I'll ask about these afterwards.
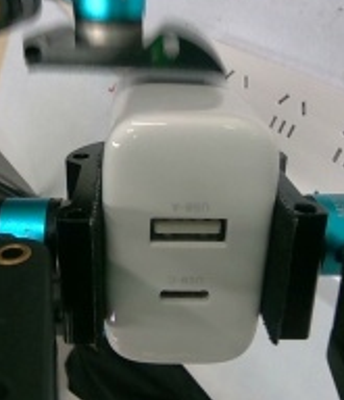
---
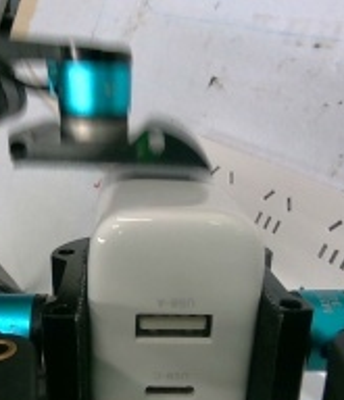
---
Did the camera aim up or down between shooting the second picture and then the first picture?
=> Down.
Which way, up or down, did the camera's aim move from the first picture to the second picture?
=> Up.
